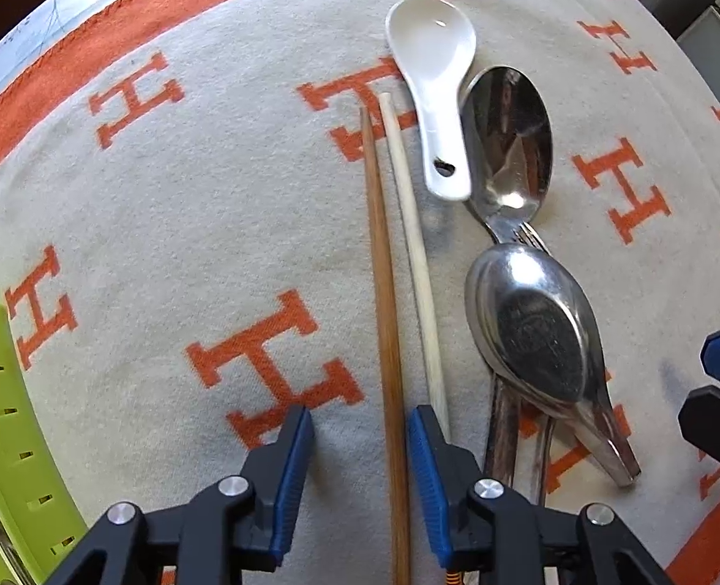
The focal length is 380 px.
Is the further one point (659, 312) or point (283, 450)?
point (659, 312)

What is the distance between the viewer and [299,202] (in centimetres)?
13.5

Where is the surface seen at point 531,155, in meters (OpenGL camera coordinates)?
(0.063, 0.051, -0.122)

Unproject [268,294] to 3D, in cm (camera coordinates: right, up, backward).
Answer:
(-3.2, -0.1, -13.0)

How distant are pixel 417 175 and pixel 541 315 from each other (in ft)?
0.226

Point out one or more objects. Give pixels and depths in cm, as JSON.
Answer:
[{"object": "cream chopstick", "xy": [422, 276], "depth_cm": 13.1}, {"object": "face-down steel spoon", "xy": [536, 331], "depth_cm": 11.0}, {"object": "blanket", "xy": [174, 227], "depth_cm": 13.3}, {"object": "face-up steel spoon", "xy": [511, 141], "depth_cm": 12.1}, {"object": "white ceramic spoon", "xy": [435, 86], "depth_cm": 13.3}, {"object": "brown chopstick", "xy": [389, 374], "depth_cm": 12.6}]

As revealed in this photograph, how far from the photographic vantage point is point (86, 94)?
0.143 metres

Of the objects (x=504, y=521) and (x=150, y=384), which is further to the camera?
(x=150, y=384)

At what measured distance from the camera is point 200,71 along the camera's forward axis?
14.4cm

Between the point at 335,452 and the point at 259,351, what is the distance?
4.4 centimetres

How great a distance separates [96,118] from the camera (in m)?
0.141

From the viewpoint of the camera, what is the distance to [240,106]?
0.463 ft

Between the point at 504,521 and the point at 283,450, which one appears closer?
the point at 504,521

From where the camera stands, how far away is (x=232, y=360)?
0.127 metres

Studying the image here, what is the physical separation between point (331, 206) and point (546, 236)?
8.4 centimetres

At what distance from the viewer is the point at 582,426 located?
10.6 cm

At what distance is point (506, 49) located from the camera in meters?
0.149

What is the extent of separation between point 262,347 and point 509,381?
0.086 meters
